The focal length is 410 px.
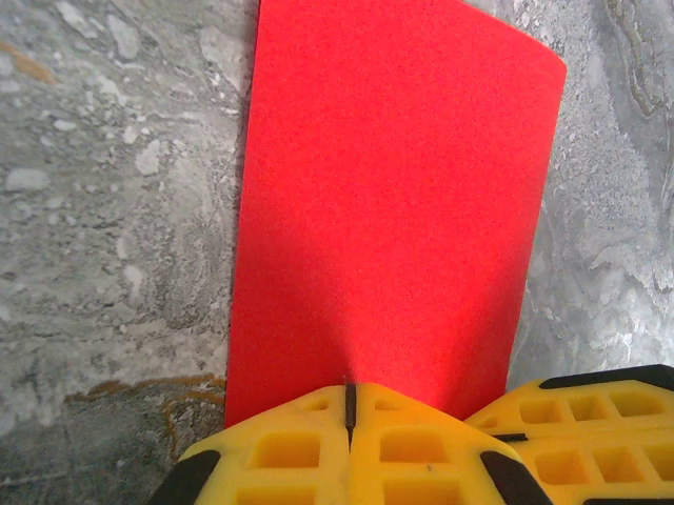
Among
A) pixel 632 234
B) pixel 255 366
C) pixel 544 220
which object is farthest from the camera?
pixel 632 234

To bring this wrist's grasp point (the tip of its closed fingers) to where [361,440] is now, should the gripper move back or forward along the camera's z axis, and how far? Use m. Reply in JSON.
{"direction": "back", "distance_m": 0.027}

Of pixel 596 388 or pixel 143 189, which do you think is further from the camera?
pixel 596 388

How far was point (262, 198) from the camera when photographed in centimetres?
7.4

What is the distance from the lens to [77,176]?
0.058 meters

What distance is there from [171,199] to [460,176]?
2.78 inches

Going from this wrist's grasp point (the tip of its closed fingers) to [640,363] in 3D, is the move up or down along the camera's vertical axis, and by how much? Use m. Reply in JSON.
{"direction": "down", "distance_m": 0.025}

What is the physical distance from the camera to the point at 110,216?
61 millimetres

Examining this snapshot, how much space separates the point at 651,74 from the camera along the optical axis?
0.583 ft

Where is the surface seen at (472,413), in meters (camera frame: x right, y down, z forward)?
(0.039, 0.049, 0.124)

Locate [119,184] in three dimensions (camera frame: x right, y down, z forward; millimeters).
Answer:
(-33, -10, 61)

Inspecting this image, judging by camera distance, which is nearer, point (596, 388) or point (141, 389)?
point (141, 389)

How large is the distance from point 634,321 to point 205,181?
0.225 meters

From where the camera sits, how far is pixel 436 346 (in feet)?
0.358

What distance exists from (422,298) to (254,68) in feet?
0.211

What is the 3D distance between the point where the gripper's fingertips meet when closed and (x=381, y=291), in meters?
0.027

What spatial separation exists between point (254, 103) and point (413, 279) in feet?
0.177

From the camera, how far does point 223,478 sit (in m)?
0.057

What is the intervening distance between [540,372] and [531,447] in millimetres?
56

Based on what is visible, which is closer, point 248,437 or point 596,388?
point 248,437

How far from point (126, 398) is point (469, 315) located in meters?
0.086

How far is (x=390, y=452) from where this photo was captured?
2.84 inches

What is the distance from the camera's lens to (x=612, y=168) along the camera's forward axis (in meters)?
0.166

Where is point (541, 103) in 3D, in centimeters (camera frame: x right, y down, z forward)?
(6.0, -4.5, 12.2)

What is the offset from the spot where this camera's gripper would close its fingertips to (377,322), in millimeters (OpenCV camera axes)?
(7, -19, 2)

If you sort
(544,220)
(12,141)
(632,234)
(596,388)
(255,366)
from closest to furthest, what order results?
(12,141) → (255,366) → (596,388) → (544,220) → (632,234)

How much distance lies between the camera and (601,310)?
0.180m
